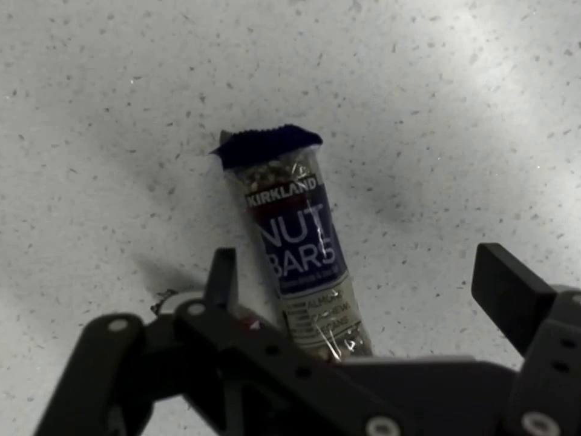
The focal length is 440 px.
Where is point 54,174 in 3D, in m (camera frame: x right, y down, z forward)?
(-0.114, -0.021, 0.210)

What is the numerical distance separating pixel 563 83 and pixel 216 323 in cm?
16.3

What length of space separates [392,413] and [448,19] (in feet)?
0.514

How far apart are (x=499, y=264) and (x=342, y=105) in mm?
89

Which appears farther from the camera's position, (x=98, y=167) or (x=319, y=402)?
(x=98, y=167)

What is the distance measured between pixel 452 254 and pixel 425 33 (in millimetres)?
94

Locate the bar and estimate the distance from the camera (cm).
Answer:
[299, 242], 18.0 cm

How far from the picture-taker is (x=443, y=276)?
7.95 inches

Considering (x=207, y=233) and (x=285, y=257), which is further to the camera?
(x=207, y=233)

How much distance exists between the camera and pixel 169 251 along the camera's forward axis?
213 millimetres

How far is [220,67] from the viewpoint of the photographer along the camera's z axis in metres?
0.189

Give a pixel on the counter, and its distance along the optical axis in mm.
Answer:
[426, 120], 186 mm

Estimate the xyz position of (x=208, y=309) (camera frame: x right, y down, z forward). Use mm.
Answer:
(-21, 23, 111)

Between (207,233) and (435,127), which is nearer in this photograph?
(435,127)

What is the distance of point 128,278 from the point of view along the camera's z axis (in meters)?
0.220

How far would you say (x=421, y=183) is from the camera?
0.192 m

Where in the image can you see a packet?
[174,300]

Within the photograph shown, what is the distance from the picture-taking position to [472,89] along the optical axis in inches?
7.11

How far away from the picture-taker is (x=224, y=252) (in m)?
0.149

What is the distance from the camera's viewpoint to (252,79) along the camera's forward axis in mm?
188
